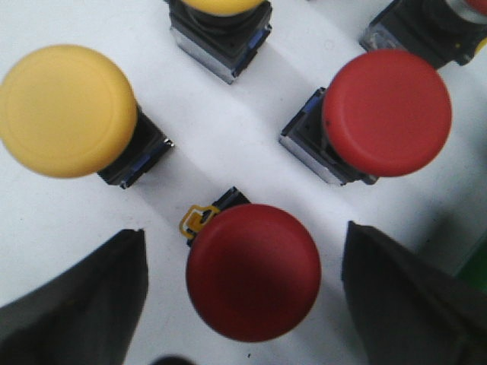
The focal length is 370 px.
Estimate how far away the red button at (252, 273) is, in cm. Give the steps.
Real size ≈ 3.8 cm
Edge pixels: (205, 321), (301, 225)
Apparent size = √((301 − 205)² + (321 − 225)²) = 136 px
Distance = focal length × real size ÷ apparent size = 370 × 3.8 ÷ 136 = 10.3 cm
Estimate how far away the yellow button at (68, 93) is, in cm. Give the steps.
Real size ≈ 3.7 cm
Edge pixels: (68, 45), (68, 176)
Apparent size = 176 − 45 = 131 px
Distance = focal length × real size ÷ apparent size = 370 × 3.7 ÷ 131 = 10.5 cm
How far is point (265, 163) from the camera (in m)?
0.18
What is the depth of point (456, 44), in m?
0.15
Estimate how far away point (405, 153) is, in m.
0.11
